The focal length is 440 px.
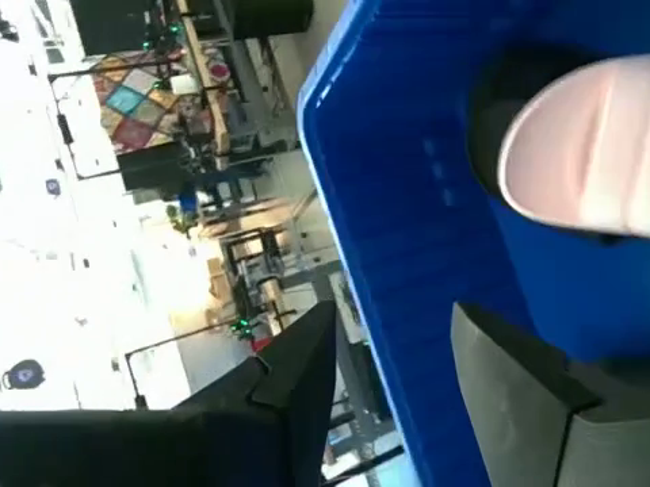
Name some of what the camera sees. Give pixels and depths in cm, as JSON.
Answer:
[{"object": "bin", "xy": [387, 271], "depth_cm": 45.4}]

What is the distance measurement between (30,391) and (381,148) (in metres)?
3.935

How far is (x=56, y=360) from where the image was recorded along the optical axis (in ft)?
11.622

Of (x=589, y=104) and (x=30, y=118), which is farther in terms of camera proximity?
(x=30, y=118)

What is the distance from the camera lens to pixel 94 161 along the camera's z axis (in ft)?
12.045

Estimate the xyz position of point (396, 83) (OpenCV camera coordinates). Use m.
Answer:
(0.066, -0.149, 0.403)

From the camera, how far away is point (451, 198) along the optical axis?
48.8cm

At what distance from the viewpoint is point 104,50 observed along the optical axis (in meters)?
3.412

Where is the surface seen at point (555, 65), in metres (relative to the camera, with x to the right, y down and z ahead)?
(0.191, -0.147, 0.346)

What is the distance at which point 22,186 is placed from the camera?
3.510m

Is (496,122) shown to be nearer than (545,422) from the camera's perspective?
No

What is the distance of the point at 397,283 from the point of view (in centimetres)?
45.4

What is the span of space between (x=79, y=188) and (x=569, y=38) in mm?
4049

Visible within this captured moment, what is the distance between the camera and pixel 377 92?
16.30 inches

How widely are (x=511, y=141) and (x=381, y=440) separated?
2997 mm

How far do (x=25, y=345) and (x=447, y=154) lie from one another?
386.7 cm

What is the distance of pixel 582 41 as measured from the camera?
0.342m

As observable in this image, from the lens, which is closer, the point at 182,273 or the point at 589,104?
the point at 589,104
